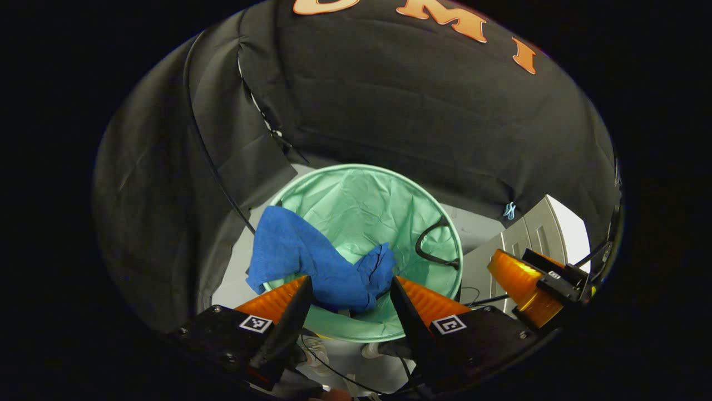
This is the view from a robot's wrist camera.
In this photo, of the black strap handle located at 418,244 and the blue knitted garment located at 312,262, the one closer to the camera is the blue knitted garment.
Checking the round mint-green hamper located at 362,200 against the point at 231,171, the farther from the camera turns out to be the point at 231,171.
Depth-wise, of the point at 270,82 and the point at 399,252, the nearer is the point at 399,252.
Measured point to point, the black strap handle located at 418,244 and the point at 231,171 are eighty-three centimetres apart.
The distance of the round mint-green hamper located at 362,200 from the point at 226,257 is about seventy-one centimetres.
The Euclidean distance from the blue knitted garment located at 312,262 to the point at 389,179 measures twenty-seven centimetres.
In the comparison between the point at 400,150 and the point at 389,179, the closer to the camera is the point at 389,179.
